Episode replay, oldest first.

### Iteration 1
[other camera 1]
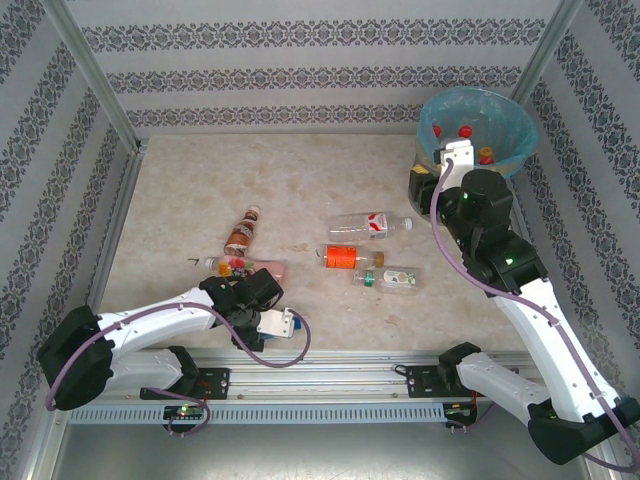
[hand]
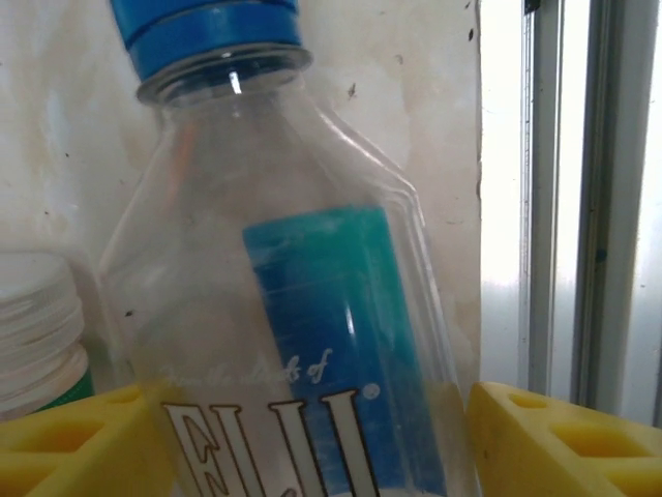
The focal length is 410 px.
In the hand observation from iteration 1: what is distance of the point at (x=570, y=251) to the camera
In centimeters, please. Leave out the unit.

10.6


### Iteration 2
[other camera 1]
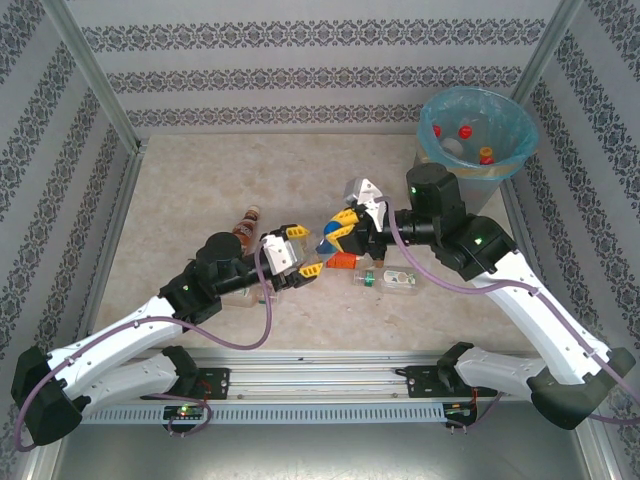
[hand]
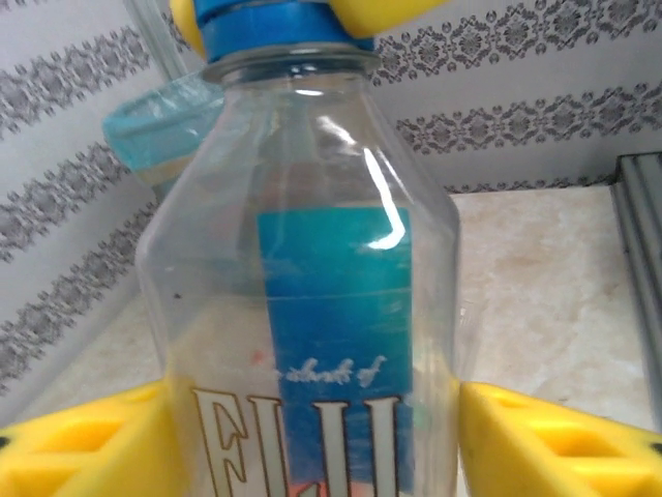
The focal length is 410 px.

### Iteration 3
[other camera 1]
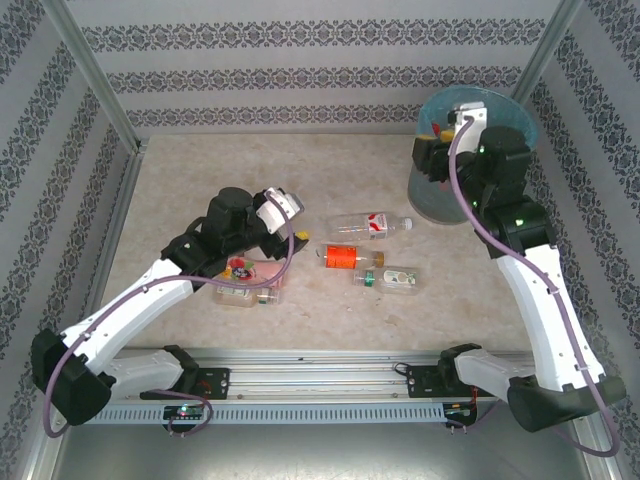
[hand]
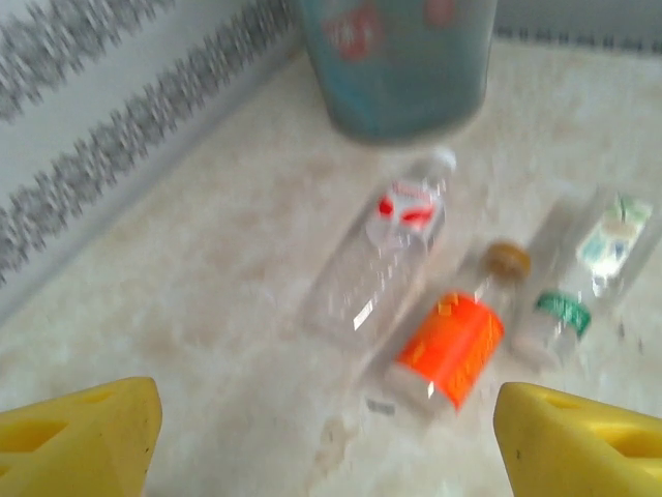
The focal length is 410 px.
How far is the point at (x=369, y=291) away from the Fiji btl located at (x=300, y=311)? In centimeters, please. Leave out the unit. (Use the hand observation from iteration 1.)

1.2

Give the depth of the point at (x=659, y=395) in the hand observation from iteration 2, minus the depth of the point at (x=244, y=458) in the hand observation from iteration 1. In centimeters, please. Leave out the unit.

25.9

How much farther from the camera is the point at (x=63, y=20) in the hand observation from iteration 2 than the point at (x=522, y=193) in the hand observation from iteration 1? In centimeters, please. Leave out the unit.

51.4

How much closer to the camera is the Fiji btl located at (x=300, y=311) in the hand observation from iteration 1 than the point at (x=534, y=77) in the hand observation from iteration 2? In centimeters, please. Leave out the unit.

51.0

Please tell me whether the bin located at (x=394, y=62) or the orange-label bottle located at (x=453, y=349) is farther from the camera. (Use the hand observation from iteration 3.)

bin

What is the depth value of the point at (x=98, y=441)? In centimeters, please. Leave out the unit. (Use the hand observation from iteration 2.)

7.2

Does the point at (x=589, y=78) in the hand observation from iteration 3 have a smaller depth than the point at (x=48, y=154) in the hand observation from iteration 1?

No.

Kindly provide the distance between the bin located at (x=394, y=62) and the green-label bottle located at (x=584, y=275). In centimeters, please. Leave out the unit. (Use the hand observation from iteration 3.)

27.7

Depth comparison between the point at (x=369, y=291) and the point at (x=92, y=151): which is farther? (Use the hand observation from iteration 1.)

point at (x=92, y=151)

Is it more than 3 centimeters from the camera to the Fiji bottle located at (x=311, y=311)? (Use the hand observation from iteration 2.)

Yes.

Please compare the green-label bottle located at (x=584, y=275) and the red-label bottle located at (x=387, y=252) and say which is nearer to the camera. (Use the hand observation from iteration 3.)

green-label bottle

